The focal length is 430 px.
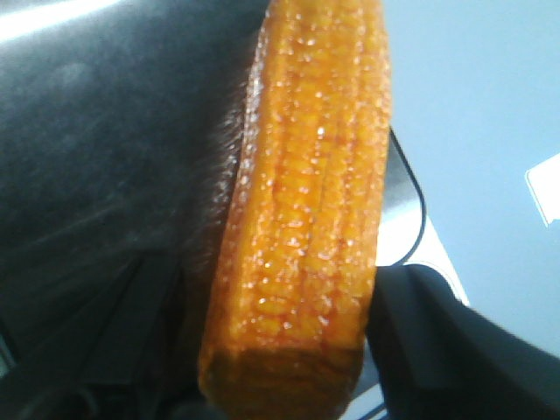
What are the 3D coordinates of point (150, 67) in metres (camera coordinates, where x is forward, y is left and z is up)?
(0.135, 0.041, 0.038)

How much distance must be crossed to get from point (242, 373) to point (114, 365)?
33mm

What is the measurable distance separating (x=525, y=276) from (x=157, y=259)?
0.583ft

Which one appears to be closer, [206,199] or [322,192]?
[322,192]

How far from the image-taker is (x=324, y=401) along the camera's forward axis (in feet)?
0.330

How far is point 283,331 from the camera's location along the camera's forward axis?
9.9 cm

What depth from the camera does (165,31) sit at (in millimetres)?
137

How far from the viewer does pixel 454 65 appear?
8.11 inches

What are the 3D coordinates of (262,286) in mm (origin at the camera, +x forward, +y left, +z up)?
(100, 4, -22)

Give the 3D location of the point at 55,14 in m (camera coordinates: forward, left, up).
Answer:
(0.129, 0.067, 0.053)

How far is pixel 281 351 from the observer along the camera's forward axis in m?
0.098

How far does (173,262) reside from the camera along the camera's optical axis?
0.107m

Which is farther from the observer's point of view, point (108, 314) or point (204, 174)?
point (204, 174)

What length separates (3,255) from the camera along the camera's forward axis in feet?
0.393

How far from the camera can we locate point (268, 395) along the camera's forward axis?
98mm

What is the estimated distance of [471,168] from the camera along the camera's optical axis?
0.202 meters

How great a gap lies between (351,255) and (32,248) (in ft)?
0.291

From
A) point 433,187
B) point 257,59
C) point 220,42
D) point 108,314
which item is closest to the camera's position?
point 108,314

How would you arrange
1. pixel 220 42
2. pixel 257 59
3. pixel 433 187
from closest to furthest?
pixel 257 59
pixel 220 42
pixel 433 187

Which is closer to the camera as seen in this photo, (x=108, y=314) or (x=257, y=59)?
(x=108, y=314)

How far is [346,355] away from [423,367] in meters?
0.025

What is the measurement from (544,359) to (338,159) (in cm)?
5.9

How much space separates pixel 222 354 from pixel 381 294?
0.039 m
